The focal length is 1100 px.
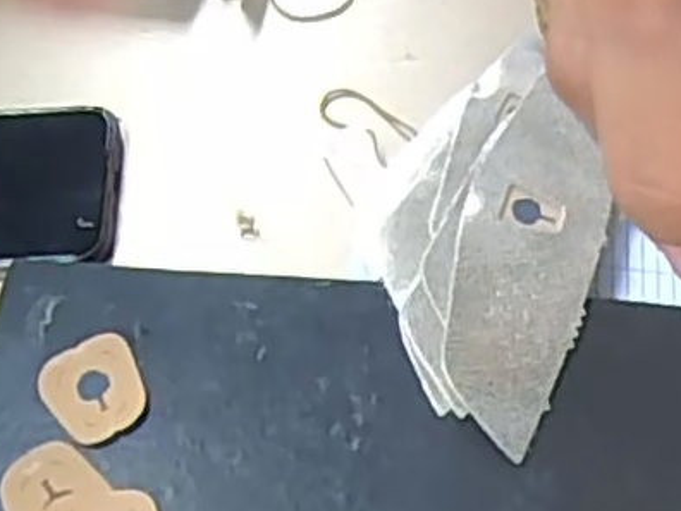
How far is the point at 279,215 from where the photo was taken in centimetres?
46.4

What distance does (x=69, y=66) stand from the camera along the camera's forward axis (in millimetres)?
512

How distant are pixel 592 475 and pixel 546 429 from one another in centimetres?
2.2

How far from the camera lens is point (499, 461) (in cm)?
38.4

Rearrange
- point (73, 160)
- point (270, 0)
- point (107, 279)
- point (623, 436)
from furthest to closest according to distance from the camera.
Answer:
point (270, 0)
point (73, 160)
point (107, 279)
point (623, 436)

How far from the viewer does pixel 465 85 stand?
0.487 meters

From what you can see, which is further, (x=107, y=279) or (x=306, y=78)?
(x=306, y=78)

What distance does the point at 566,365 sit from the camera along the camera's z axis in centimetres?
39.7

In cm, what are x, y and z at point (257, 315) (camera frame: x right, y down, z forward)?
(-3.1, 2.2, 41.7)

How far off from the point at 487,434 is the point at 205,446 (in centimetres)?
9.8

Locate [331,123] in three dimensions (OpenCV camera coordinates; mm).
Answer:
(-4, -59, 486)

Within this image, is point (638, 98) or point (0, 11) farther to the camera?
point (0, 11)

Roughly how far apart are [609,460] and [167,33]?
285 millimetres

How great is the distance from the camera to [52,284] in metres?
0.430

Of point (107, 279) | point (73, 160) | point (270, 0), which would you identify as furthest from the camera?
point (270, 0)

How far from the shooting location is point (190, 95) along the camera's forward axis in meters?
0.502

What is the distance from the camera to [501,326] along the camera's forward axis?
40.1 centimetres

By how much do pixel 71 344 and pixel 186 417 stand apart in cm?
5.3

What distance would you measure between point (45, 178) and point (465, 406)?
0.203 m

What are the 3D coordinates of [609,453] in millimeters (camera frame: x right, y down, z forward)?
(91, 67, 381)

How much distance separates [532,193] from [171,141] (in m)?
0.163

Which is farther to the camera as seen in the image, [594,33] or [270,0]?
[270,0]

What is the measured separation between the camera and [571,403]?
391 millimetres
